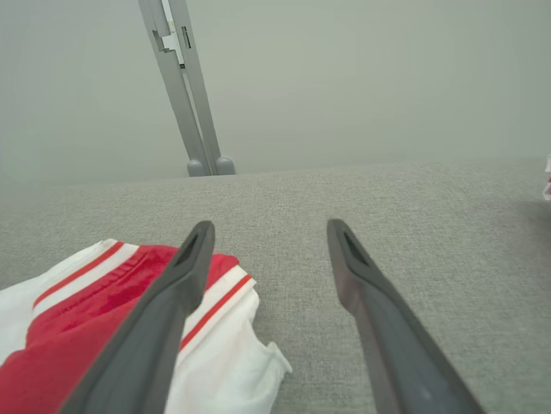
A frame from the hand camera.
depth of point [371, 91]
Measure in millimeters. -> 543
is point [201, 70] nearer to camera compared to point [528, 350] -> no
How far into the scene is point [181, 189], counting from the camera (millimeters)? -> 325
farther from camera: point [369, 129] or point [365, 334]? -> point [369, 129]
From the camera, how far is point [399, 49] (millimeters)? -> 497
